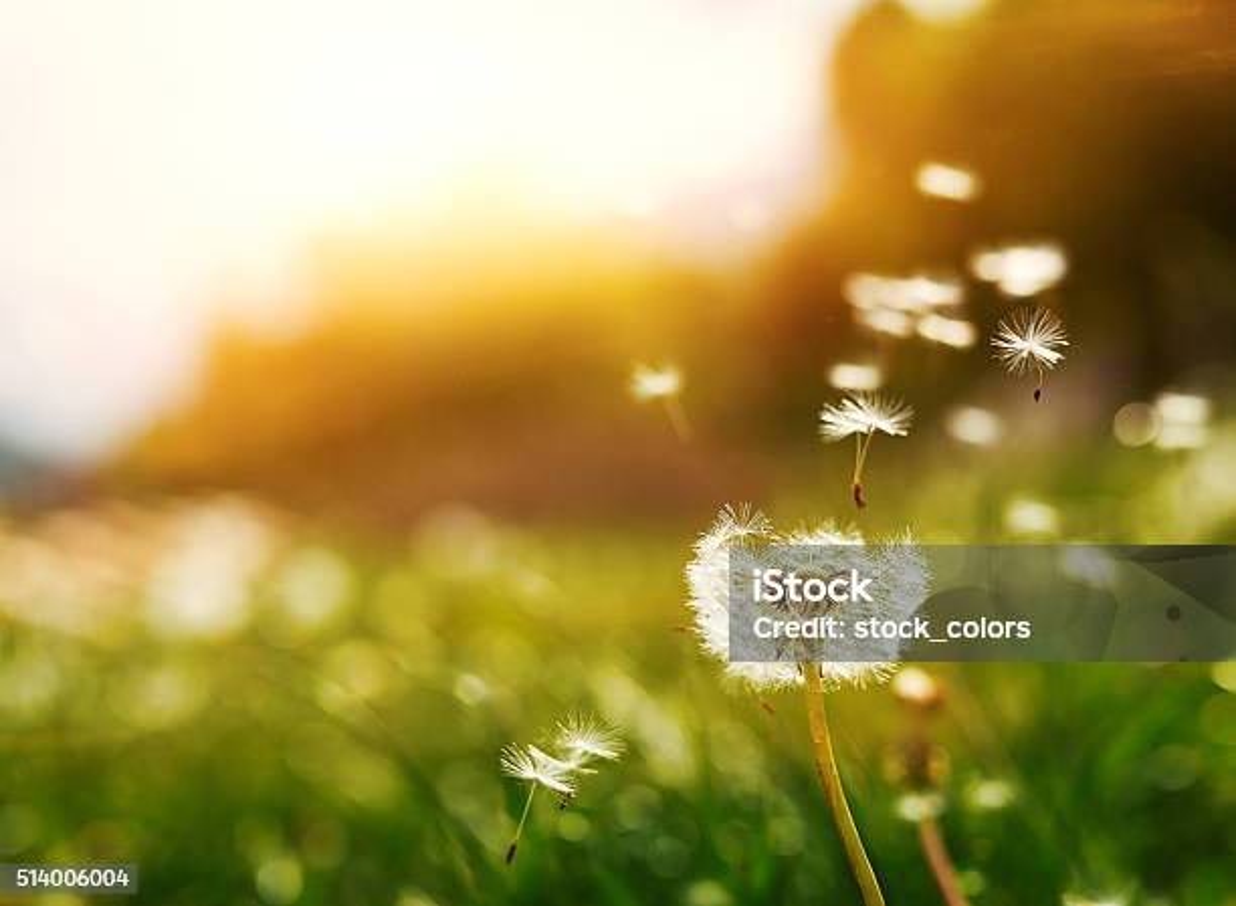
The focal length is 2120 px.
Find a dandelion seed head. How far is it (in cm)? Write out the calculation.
Position in the image: (808, 559)
Opposite edges: (687, 600), (925, 590)
Apparent size = √((925 − 687)² + (600 − 590)²) = 238 px
Actual size ≈ 4.0 cm
Depth = focal length × actual size ÷ apparent size = 2120 × 4.0 ÷ 238 = 35.6 cm
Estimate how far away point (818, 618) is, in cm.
33.5
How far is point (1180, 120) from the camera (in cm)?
49.8
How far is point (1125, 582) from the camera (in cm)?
45.8
